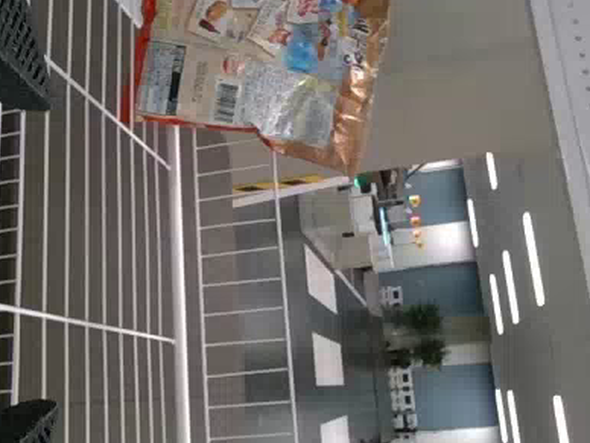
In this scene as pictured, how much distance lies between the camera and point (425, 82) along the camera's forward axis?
68.82 inches

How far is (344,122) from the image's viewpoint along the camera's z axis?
526mm

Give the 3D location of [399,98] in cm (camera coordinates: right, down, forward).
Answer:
(31.2, -36.9, 182.4)

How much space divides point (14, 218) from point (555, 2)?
0.564 m

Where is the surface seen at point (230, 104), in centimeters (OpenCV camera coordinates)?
(-5.4, -9.7, 50.2)

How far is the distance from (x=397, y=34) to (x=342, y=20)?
1.240 meters

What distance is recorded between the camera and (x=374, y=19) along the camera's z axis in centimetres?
52.6

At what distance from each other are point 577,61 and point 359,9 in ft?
0.626

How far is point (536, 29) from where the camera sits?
0.534m

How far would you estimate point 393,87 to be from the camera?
1.760 m

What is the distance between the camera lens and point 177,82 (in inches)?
19.69

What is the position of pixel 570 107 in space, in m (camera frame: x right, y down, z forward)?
(0.232, -0.096, 0.509)

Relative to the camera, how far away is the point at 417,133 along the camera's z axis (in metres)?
2.057

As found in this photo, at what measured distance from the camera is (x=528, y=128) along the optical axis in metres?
2.098

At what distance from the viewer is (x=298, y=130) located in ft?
1.720

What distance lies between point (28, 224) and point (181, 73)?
0.266 m
